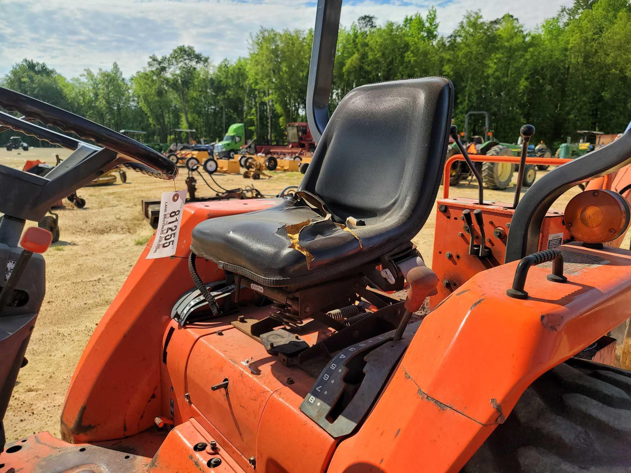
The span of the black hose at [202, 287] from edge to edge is two centimetres.
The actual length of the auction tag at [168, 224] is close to sixteen centimetres.
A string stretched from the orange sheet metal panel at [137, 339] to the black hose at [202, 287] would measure thirty centimetres.
